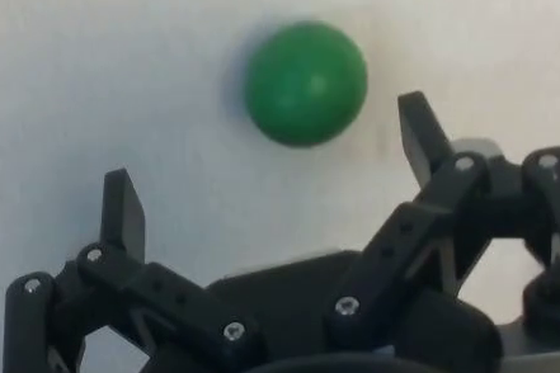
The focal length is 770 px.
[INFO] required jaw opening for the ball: 4.3 cm
